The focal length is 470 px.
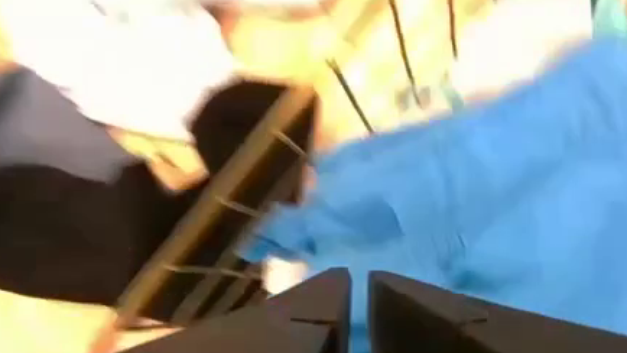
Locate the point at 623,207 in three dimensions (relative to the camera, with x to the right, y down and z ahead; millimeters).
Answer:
(89, 9, 133)

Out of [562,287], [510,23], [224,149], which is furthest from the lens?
[224,149]

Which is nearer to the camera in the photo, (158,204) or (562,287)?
(562,287)

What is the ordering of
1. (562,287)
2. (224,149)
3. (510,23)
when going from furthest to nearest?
(224,149) → (510,23) → (562,287)

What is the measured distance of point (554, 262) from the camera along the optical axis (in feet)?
0.432

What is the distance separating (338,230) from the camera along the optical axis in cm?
14.8

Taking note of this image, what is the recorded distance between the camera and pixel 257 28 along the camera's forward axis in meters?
0.291

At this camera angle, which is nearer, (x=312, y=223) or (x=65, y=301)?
(x=312, y=223)

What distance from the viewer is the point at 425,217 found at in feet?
0.452

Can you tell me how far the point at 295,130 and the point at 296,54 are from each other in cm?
4.8

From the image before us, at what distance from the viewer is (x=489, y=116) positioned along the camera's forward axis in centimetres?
14.3

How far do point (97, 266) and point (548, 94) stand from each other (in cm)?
25.9

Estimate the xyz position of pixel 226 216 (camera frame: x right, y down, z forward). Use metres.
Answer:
(-0.051, 0.023, 0.273)

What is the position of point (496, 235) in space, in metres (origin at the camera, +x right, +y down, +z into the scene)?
(0.053, 0.017, 0.135)

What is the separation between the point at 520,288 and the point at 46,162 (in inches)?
11.50

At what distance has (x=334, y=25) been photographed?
28.3 cm

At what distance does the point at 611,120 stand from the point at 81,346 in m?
0.302

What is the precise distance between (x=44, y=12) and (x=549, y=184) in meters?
0.325

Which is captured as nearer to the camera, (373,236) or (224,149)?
(373,236)

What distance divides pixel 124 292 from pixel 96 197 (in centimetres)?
6.0

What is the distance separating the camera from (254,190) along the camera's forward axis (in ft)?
0.888

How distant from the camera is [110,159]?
0.297m

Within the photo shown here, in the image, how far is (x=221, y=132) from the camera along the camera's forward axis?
0.869 feet
